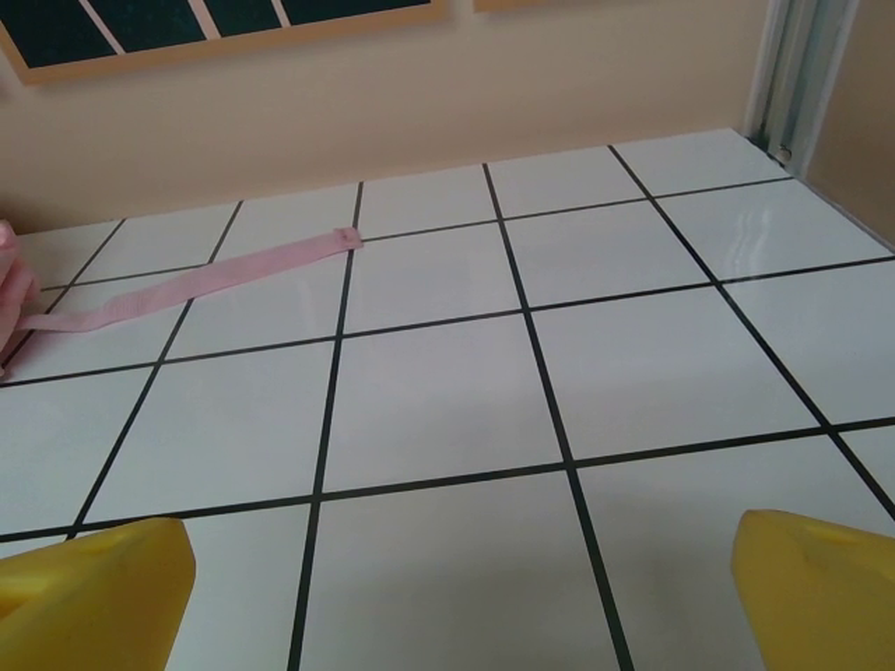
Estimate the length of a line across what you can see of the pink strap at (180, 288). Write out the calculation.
Physical span ≈ 20.6 cm
Opposite edges: (38, 329), (359, 237)
Span in pixels = sqrt((359 - 38)^2 + (329 - 237)^2) = 334 px
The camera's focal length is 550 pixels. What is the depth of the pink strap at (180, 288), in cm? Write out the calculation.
Depth = focal length * physical span / span in pixels = 550 * 20.6 / 334 = 33.9 cm
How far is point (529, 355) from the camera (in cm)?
26.6
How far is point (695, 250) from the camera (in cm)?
31.5
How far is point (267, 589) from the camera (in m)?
0.191
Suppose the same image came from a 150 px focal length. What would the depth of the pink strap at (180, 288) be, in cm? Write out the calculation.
Depth = focal length * physical span / span in pixels = 150 * 20.6 / 334 = 9.3 cm
